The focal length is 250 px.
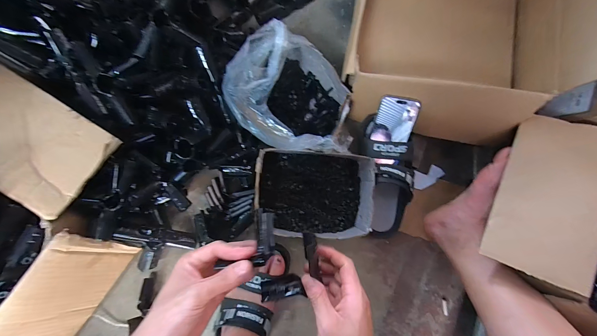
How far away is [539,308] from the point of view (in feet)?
1.225

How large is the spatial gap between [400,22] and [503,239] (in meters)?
0.468

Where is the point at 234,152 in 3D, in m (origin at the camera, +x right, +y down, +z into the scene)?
(-0.118, -0.028, 0.466)

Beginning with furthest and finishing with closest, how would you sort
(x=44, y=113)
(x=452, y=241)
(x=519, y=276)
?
1. (x=452, y=241)
2. (x=519, y=276)
3. (x=44, y=113)

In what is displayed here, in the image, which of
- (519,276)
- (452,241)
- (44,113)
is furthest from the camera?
(452,241)

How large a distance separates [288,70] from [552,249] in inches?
20.86

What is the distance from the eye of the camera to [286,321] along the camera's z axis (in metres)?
0.519

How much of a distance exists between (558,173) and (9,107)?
2.727 feet

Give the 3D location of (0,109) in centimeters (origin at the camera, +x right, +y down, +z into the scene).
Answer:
(-41.3, -8.1, 34.9)

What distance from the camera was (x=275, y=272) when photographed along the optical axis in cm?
47.1

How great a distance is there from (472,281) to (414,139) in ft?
0.910

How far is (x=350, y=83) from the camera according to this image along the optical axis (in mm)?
456

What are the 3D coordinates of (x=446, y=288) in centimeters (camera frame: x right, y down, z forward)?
(33.3, 27.1, 56.5)

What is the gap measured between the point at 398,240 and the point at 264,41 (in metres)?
0.479

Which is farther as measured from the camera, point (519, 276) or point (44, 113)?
point (519, 276)

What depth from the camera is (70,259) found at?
1.194 feet

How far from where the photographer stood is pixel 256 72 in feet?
1.376

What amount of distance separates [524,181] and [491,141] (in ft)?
0.341

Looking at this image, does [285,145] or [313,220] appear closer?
[285,145]

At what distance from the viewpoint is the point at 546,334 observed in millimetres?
346

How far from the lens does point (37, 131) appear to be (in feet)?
1.148

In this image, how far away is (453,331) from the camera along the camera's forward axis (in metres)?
0.567
